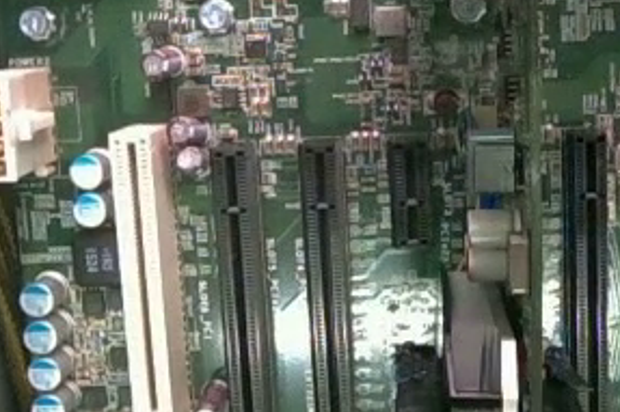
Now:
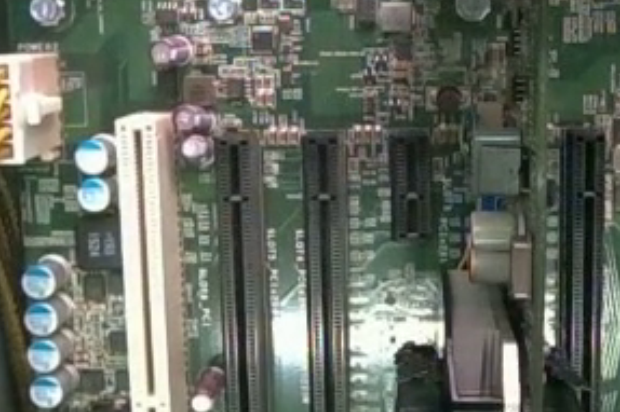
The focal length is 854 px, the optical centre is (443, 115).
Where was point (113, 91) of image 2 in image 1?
[106, 105]
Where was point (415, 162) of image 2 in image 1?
[415, 168]
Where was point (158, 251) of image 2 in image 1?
[156, 264]
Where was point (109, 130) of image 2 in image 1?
[103, 144]
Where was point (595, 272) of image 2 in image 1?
[599, 274]
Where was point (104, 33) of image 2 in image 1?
[96, 46]
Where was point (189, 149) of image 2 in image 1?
[184, 161]
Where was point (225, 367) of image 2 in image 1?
[228, 380]
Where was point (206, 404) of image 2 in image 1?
out of view
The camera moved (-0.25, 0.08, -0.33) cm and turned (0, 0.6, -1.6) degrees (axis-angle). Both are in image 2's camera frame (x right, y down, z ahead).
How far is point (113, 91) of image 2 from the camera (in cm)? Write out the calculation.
Match in image 1: (106, 105)
Lens distortion: small
Corrected for the turn = (106, 105) rotated by (0, -0.6, 1.6) degrees = (96, 95)
Disparity in x = 96 - 113 = -17 px
Pixels from centre = 96 - 443 = -347 px
Depth = (focal length * move right - pixels from centre * move ahead) / disparity = (854 * (-0.25) - (-347) * (-0.33)) / (-17) = (-213.5 - 114.51) / (-17) = -328.01 / (-17) = 19.3 cm
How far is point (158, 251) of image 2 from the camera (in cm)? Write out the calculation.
Match in image 1: (156, 264)
Lens distortion: small
Corrected for the turn = (156, 264) rotated by (0, -0.6, 1.6) degrees = (142, 256)
Disparity in x = 142 - 158 = -16 px
Pixels from centre = 142 - 443 = -301 px
Depth = (focal length * move right - pixels from centre * move ahead) / disparity = (854 * (-0.25) - (-301) * (-0.33)) / (-16) = (-213.5 - 99.33) / (-16) = -312.83 / (-16) = 19.6 cm
